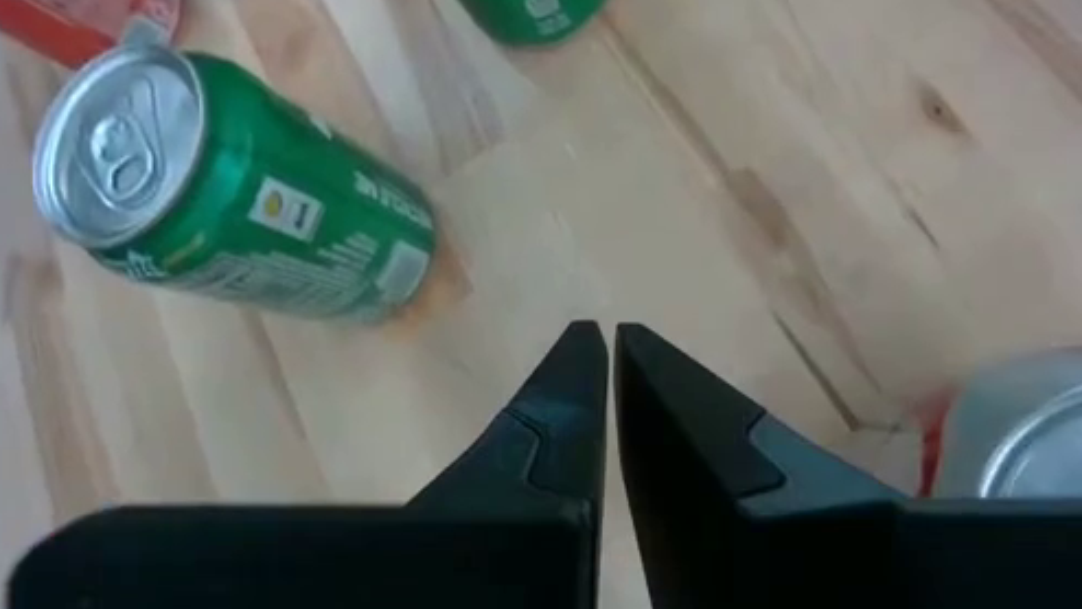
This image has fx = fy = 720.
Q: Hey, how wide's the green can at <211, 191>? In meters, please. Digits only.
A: 0.061
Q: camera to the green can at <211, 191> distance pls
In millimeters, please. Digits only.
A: 173
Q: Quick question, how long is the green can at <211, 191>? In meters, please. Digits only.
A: 0.124
